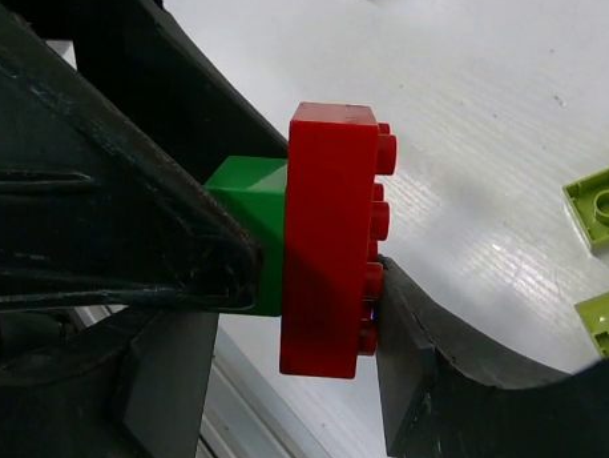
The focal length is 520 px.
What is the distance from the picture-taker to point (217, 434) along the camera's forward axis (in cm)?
34.2

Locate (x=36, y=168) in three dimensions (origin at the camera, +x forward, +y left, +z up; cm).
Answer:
(9.6, 5.0, 1.1)

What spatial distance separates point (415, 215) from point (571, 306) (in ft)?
0.316

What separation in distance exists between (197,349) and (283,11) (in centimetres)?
33.8

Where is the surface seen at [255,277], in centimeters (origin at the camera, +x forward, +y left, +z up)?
(10.3, 0.9, -0.9)

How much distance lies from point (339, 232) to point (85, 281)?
5.3 cm

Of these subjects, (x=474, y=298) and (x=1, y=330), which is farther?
(x=1, y=330)

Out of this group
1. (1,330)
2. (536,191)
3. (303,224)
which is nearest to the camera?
(303,224)

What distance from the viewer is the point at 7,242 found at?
10.2 centimetres

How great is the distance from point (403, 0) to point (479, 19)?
0.186ft

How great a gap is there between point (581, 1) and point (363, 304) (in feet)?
0.876

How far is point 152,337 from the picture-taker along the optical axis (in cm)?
9.0

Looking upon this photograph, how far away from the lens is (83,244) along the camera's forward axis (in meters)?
0.101

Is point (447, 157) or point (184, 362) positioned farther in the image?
point (447, 157)

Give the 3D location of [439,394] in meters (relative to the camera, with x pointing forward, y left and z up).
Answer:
(0.069, -0.018, -0.021)

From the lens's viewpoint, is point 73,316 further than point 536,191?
Yes

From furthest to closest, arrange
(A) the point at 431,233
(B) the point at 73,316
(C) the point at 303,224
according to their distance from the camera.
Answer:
1. (B) the point at 73,316
2. (A) the point at 431,233
3. (C) the point at 303,224

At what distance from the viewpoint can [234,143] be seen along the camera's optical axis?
0.149m

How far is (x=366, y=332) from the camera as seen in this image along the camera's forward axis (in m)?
0.126

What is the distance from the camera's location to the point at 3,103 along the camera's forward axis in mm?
93

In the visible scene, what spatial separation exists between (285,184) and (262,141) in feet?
0.108

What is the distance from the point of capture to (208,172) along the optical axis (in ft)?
0.503

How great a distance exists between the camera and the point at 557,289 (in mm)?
264
